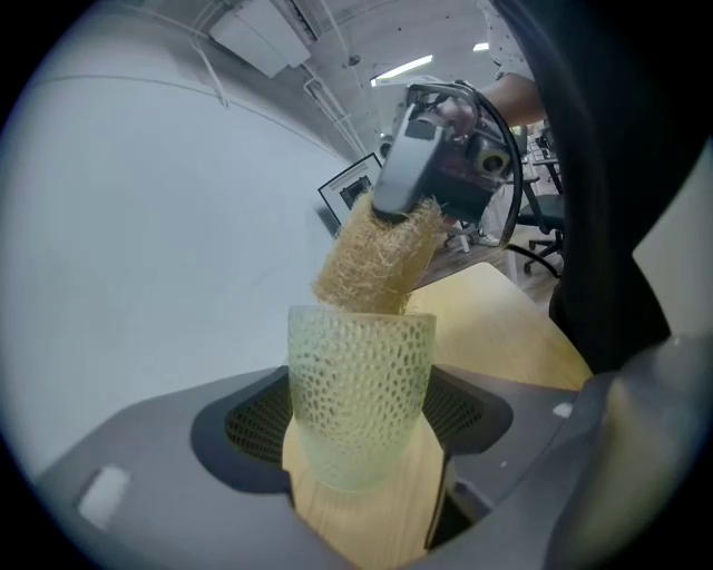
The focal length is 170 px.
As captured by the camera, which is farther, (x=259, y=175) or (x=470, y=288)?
(x=259, y=175)

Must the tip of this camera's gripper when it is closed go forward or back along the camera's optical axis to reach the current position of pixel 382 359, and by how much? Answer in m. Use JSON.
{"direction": "back", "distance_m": 0.050}

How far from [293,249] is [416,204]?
27.81 inches

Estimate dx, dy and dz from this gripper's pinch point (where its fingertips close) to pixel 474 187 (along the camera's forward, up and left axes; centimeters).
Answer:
(1.8, 14.7, -10.6)

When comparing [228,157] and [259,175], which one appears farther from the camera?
[259,175]

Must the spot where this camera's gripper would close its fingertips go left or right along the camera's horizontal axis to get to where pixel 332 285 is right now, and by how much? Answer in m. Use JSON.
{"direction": "left", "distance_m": 0.022}

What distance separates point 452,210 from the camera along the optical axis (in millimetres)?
134

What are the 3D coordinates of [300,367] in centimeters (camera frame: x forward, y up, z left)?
(6.6, -3.6, 2.4)

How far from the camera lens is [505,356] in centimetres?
16.5

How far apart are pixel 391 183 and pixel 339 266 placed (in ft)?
0.210

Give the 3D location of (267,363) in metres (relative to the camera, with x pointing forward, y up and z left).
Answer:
(0.416, -0.224, 0.248)

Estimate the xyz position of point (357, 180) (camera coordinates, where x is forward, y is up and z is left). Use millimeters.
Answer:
(910, 624, -9)

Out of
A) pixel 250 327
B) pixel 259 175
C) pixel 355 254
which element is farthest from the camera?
pixel 259 175

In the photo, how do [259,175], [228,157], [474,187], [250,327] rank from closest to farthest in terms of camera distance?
[474,187] < [250,327] < [228,157] < [259,175]

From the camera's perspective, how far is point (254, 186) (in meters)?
0.620

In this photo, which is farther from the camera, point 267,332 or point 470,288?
point 267,332

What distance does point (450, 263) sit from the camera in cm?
179.3

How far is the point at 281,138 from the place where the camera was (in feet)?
3.311

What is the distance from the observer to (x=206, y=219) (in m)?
0.389

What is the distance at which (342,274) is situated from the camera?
97mm

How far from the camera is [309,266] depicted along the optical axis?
777mm

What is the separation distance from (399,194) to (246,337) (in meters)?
0.483

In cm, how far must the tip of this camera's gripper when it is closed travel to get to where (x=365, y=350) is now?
5.8

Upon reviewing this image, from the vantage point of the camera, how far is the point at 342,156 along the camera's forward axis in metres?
2.868

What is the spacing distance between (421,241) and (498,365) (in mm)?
203

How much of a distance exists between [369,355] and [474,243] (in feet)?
7.837

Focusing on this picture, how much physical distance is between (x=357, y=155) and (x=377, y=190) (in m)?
3.989
